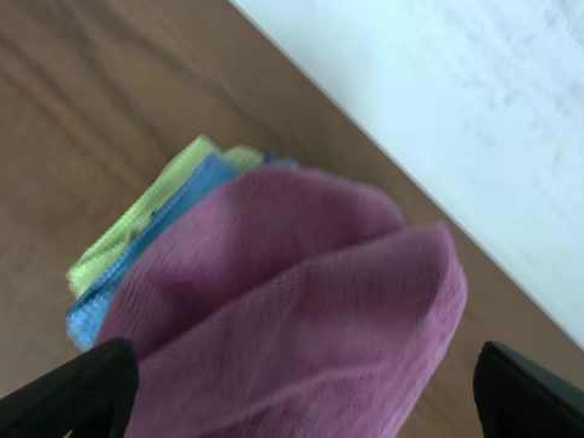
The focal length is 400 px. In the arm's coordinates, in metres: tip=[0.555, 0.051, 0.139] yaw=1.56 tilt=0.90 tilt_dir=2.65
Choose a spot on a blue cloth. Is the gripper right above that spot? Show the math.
Blue cloth: at (217, 172)
Where the gripper would land: (212, 353)
Gap right in the picture ≈ 0.003 m
Gap up in the picture ≈ 0.085 m
Picture right, in the arm's axes = (cos(yaw), sin(yaw)) = (cos(1.56), sin(1.56)) = (0.011, 1.000)
Picture up, in the arm's axes = (-sin(yaw), cos(yaw)) = (-1.000, 0.011)
Move = gap right * picture right + gap up * picture up = 0.003 * (0.011, 1.000) + 0.085 * (-1.000, 0.011) = (-0.085, 0.004) m
Target = tip + move = (0.555, 0.051) + (-0.085, 0.004) = (0.470, 0.055) m
Length of the move = sqrt((-0.085)^2 + 0.004^2) = 0.085 m
Lined up (within 0.02 m)? 0.085 >= 0.02, so no
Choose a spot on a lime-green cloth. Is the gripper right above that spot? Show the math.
Lime-green cloth: at (100, 256)
Where the gripper would land: (212, 353)
Gap right in the picture ≈ -0.039 m
Gap up in the picture ≈ 0.045 m
Picture right, in the arm's axes = (cos(yaw), sin(yaw)) = (cos(1.56), sin(1.56)) = (0.011, 1.000)
Picture up, in the arm's axes = (-sin(yaw), cos(yaw)) = (-1.000, 0.011)
Move = gap right * picture right + gap up * picture up = -0.039 * (0.011, 1.000) + 0.045 * (-1.000, 0.011) = (-0.045, -0.039) m
Target = tip + move = (0.555, 0.051) + (-0.045, -0.039) = (0.510, 0.012) m
Length of the move = sqrt((-0.045)^2 + (-0.039)^2) = 0.060 m
Lined up (within 0.02 m)? 0.060 >= 0.02, so no
